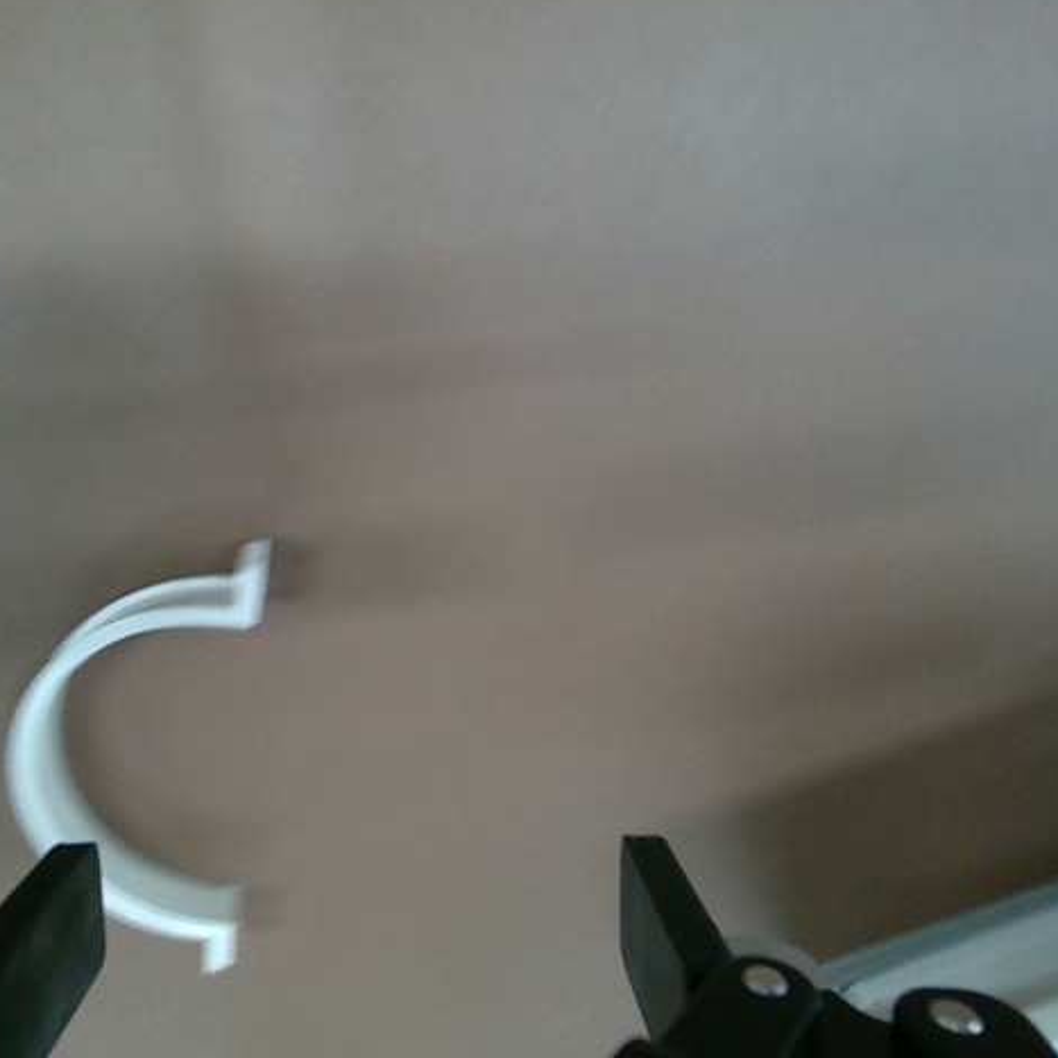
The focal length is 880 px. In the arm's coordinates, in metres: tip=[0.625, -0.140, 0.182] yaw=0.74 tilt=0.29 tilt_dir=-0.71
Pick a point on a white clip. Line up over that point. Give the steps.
White clip: at (39, 755)
Going straight down, the gripper lands at: (376, 506)
Error right in the image ≈ -0.142 m
Error up in the image ≈ -0.099 m
Image right, in the arm's axes = (cos(yaw), sin(yaw)) = (cos(0.74), sin(0.74)) = (0.738, 0.674)
Image up, in the arm's axes = (-sin(yaw), cos(yaw)) = (-0.674, 0.738)
Move = error right * image right + error up * image up = -0.142 * (0.738, 0.674) + (-0.099) * (-0.674, 0.738) = (-0.038, -0.169) m
Goal = tip + move = (0.625, -0.140) + (-0.038, -0.169) = (0.587, -0.309) m
Distance to move = sqrt((-0.038)^2 + (-0.169)^2) = 0.173 m
Lined up to begin with (within 0.02 m)? 0.173 >= 0.02, so no
